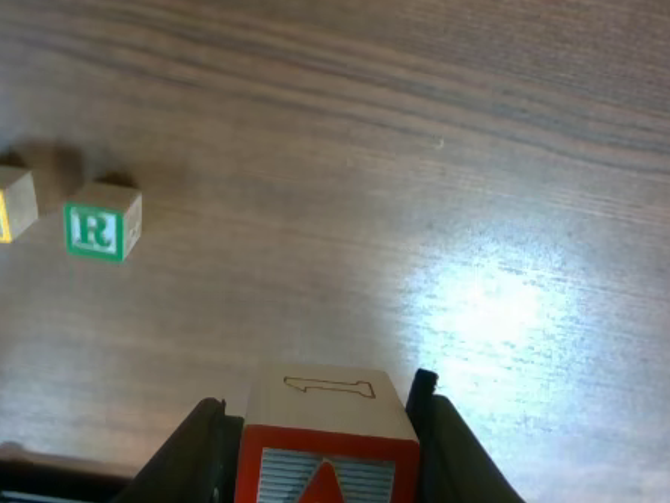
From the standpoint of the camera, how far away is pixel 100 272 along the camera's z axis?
28.9cm

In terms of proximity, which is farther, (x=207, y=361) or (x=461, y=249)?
(x=207, y=361)

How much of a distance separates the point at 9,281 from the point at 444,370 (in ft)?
0.942

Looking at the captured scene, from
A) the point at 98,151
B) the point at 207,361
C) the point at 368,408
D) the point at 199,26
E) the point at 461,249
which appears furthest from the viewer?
the point at 207,361

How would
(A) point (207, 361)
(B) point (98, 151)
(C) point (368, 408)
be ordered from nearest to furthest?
(C) point (368, 408)
(B) point (98, 151)
(A) point (207, 361)

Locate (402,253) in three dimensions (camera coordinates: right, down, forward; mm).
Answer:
(39, 1, 291)

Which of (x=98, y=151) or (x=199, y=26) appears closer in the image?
(x=199, y=26)

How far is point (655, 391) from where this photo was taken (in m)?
0.353

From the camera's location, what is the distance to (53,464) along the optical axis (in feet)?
1.225

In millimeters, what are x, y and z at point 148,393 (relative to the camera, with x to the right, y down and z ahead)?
(-133, 101, 339)

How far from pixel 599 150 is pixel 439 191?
0.084 metres

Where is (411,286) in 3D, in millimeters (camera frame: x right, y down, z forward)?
(46, 21, 302)

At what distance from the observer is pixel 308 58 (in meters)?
0.235

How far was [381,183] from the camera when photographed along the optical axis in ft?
0.881

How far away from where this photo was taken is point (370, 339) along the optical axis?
322mm

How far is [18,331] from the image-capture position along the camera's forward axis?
1.013ft

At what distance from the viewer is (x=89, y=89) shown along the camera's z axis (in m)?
0.236

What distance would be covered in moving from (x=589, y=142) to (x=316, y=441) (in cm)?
24.5

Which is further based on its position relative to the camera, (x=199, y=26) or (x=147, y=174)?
(x=147, y=174)

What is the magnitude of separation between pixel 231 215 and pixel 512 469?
294 millimetres

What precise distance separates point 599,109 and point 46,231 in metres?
0.308

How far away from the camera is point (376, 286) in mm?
301
